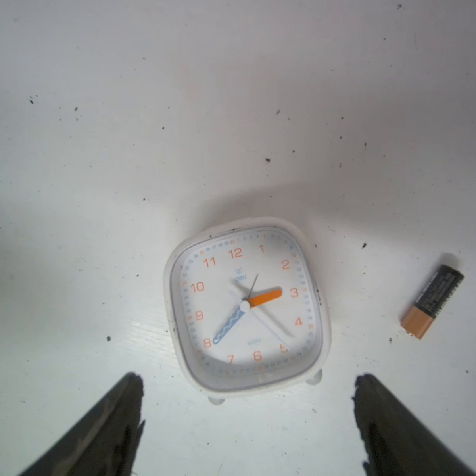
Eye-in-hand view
### Can you confirm the jaws are lined up with the alarm to within 3 centimetres?
yes

### Relative to my fingertips, how far to the side is the battery? Tell me briefly.
Best guess: 12.1 centimetres right.

### Along the gripper's axis, how far is the battery ahead of the jaws? Tell me briefly.
Approximately 7.4 centimetres.

### The alarm — how far ahead of the fingertips along the approach axis? Tell me briefly.
Something like 5.8 centimetres.

